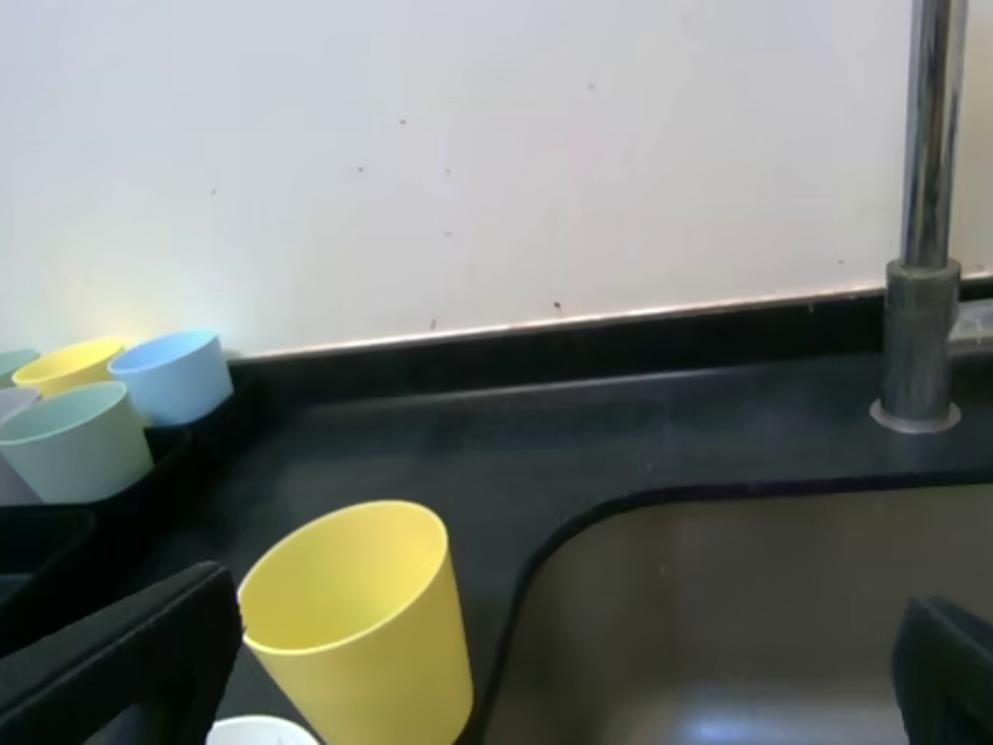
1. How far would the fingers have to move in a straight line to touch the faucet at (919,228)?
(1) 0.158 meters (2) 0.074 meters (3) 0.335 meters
3
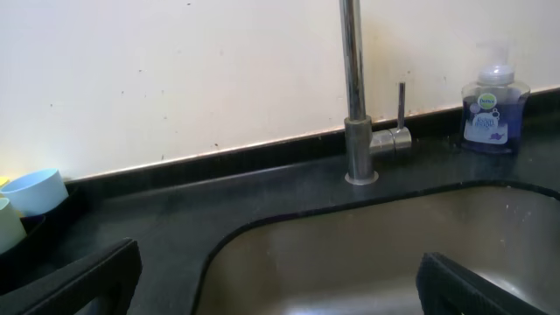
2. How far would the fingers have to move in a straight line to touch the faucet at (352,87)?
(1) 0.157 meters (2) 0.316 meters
2
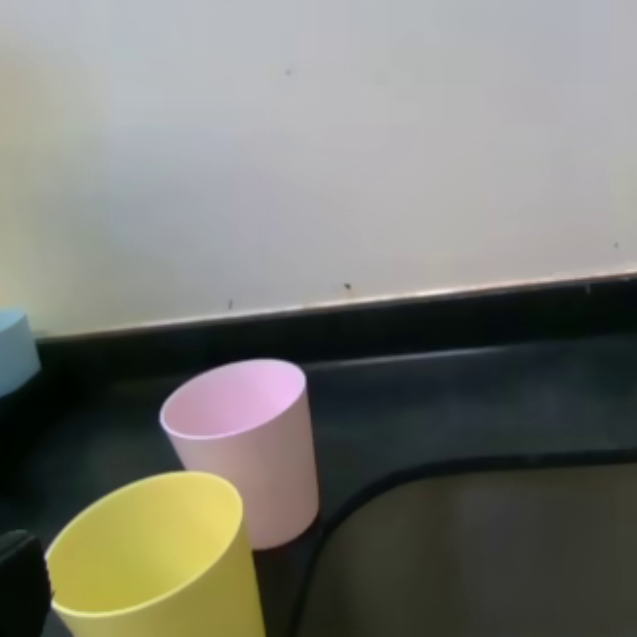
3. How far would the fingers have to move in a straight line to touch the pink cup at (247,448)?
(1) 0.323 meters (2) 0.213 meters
2
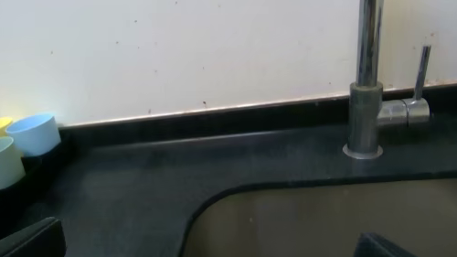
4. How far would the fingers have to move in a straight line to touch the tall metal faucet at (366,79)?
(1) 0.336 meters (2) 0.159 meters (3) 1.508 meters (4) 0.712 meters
1
